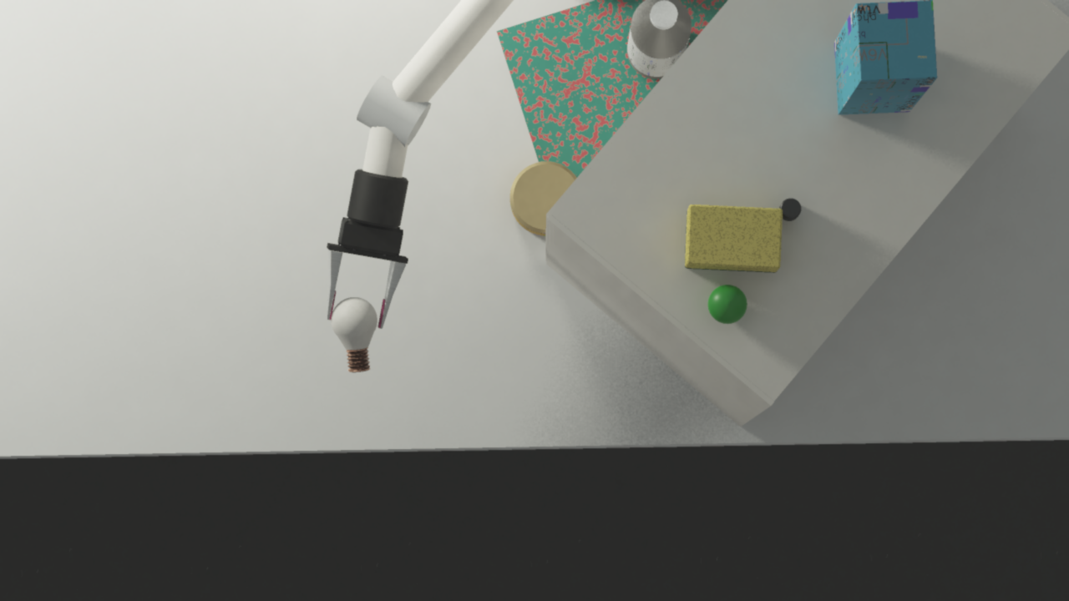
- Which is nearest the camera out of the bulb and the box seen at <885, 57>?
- The box.
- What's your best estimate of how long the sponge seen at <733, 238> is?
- 0.1 m.
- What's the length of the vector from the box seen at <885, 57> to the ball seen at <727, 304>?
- 0.3 m.
